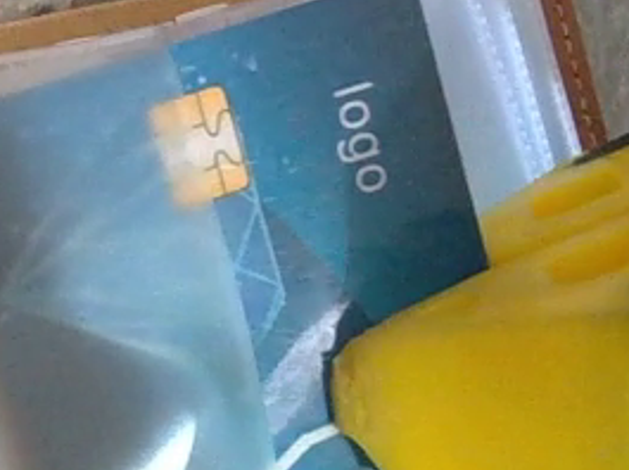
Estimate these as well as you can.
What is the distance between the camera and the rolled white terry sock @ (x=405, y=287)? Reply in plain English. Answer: I don't see any rolled white terry sock in this image.
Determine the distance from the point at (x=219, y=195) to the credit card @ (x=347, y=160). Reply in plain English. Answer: Estimated: 16 mm.
